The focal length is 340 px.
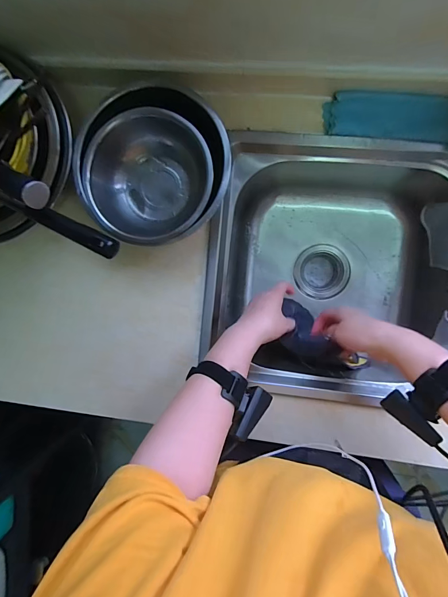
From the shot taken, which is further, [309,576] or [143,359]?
[143,359]

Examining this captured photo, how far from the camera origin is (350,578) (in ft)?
0.864

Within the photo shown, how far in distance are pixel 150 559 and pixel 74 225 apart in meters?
0.333

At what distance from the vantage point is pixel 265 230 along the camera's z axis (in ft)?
2.231

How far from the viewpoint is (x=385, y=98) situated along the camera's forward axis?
1.554 feet

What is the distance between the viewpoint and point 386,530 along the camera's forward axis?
0.212 meters

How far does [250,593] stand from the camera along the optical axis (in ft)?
0.786

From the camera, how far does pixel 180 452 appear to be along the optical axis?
34.2 centimetres

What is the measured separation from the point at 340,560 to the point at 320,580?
1.19 inches

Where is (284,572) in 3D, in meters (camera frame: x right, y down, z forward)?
(0.047, 0.213, 0.263)

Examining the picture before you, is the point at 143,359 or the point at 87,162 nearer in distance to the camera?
the point at 87,162

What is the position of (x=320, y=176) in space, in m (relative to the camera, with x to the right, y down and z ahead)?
(0.188, -0.237, 0.657)

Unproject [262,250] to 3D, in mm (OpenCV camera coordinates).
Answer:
(79, -98, 688)

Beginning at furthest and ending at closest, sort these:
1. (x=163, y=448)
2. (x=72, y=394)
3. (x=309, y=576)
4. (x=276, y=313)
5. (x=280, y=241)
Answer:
(x=280, y=241) → (x=72, y=394) → (x=276, y=313) → (x=163, y=448) → (x=309, y=576)

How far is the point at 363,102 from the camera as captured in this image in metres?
0.479

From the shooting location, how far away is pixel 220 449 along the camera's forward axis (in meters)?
0.382

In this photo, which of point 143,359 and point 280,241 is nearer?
point 143,359

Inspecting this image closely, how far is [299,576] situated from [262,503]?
0.264 feet

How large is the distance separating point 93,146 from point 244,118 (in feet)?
0.743

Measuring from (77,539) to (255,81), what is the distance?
1.962ft

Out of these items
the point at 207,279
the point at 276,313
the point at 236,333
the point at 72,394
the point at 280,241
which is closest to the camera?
the point at 236,333

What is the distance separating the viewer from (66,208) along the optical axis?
54.1cm

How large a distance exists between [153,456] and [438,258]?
552 millimetres
